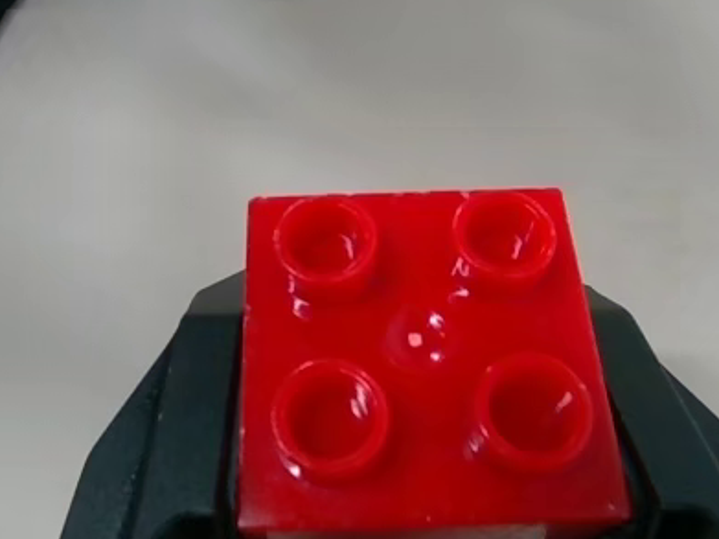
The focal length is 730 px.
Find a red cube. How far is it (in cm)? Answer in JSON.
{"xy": [427, 425], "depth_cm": 6.2}
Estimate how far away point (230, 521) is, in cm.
6.1
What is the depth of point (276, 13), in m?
0.163
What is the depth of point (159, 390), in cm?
7.2
